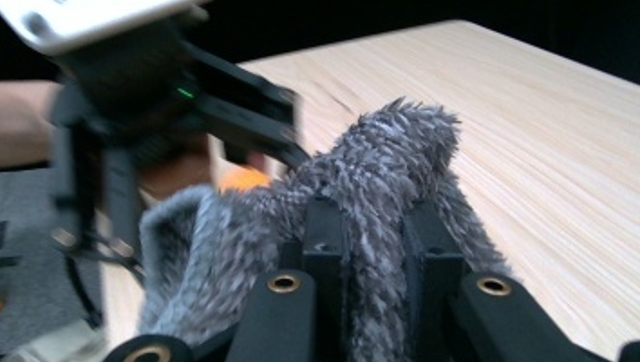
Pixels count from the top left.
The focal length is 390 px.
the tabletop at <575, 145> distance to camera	0.374 m
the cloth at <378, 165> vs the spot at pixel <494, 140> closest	The cloth at <378, 165>
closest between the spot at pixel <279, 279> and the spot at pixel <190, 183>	The spot at pixel <279, 279>
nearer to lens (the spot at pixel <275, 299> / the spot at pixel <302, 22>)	The spot at pixel <275, 299>
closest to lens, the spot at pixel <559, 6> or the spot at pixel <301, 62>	The spot at pixel <301, 62>
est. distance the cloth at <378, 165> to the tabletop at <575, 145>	0.366 m
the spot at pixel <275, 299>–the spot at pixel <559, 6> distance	1.649 m
